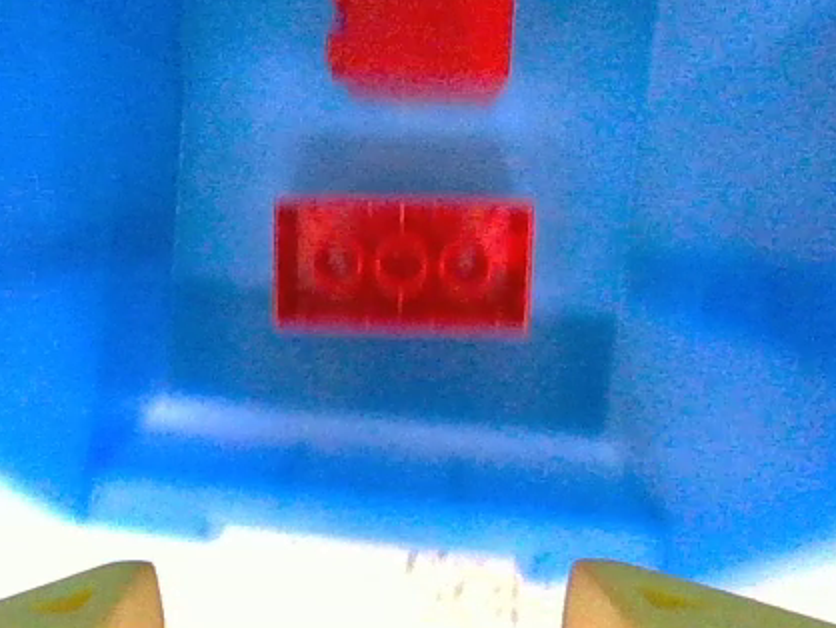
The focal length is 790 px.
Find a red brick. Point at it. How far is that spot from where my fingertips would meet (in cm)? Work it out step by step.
Where the fingertips would meet: at (362, 600), depth ≈ 9.3 cm
Red brick: at (403, 265), depth ≈ 19.6 cm
Ahead = object depth - fingertip depth = 19.6 - 9.3 = 10.3 cm
Right of the fingertips ≈ 1.2 cm
Down from the fingertips ≈ -4.6 cm
Distance = √(ahead² + right² + down²) = √(10.3² + 1.2² + (-4.6)²) = 11.3 cm
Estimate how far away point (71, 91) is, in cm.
15.0
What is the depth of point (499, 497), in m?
0.176
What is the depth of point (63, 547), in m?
0.236
